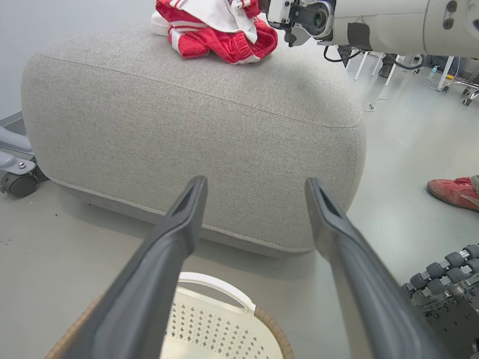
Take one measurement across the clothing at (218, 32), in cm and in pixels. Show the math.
Actual span ≈ 19.1 cm
Edge pixels: (157, 32), (276, 32)
Span in pixels = 276 - 157 = 119 px
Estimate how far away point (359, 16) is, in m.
0.271
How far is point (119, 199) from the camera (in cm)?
41.5
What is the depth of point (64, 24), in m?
0.699
